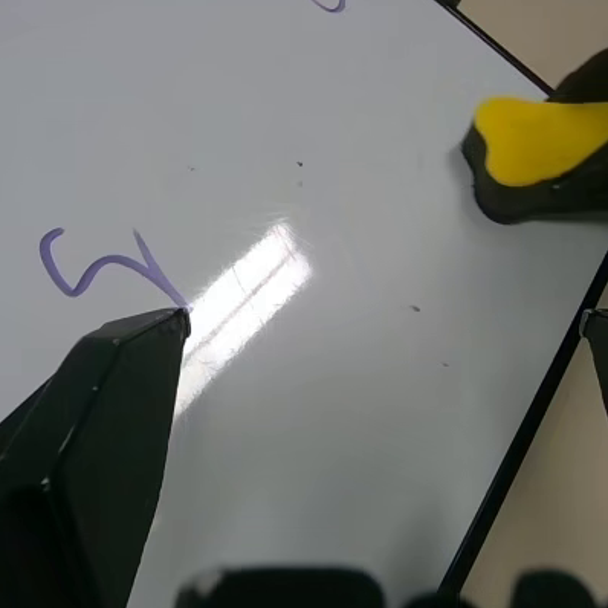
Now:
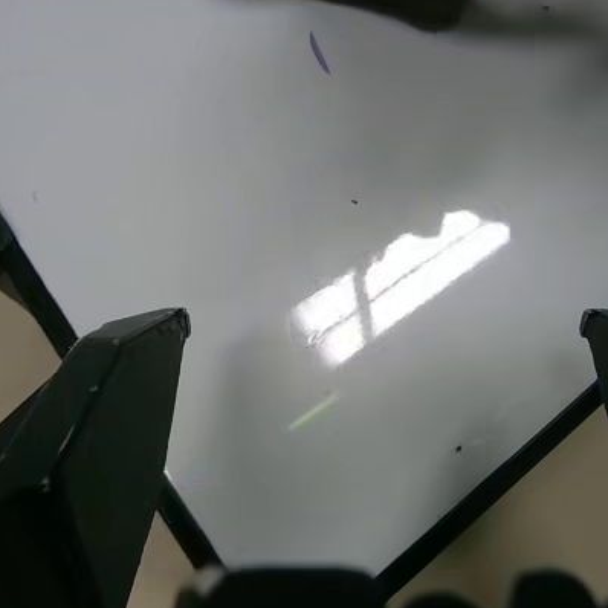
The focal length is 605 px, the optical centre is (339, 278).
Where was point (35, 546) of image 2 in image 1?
on the gripper
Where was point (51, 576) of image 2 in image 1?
on the gripper
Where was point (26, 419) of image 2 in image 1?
on the gripper
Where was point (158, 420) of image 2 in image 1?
on the gripper
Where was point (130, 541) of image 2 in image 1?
on the gripper
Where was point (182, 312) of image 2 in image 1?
on the gripper
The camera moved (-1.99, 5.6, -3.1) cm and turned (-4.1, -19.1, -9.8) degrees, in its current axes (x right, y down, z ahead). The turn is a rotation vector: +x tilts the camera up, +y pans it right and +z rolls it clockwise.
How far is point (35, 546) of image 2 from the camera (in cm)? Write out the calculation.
Match in image 1: it moves with the camera, so can't triangulate
Depth by eye ≈ 6.1 cm
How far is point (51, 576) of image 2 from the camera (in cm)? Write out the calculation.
Match in image 1: it moves with the camera, so can't triangulate
Depth by eye ≈ 6.3 cm
